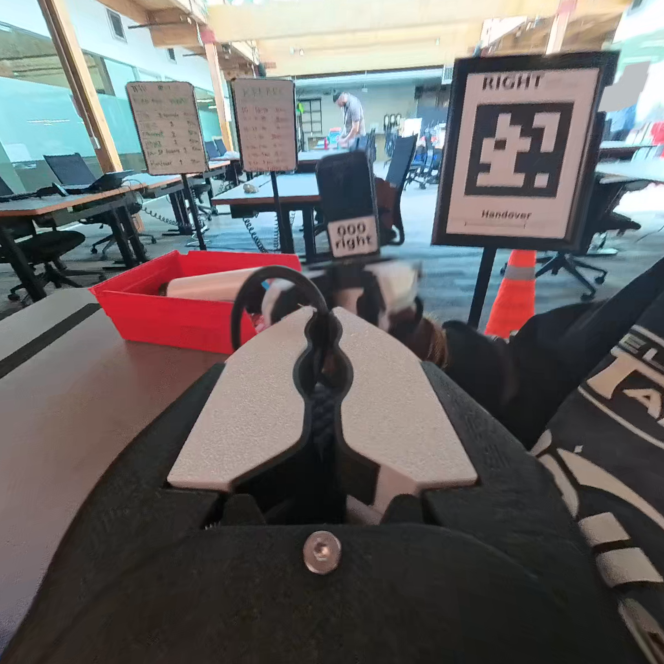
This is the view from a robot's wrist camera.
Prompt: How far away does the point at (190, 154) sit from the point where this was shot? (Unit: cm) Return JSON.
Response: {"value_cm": 135.2}

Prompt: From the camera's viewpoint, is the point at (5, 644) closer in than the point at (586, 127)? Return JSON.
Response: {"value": true}

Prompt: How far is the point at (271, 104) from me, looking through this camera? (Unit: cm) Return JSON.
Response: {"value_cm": 127.6}

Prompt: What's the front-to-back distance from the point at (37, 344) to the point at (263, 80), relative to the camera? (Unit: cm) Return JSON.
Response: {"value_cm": 67.6}

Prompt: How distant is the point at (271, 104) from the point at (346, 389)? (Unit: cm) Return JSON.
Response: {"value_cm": 152.7}

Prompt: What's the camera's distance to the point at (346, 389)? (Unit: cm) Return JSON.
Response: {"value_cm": 9.7}

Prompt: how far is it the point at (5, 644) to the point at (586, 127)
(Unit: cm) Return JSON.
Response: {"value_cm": 90.0}

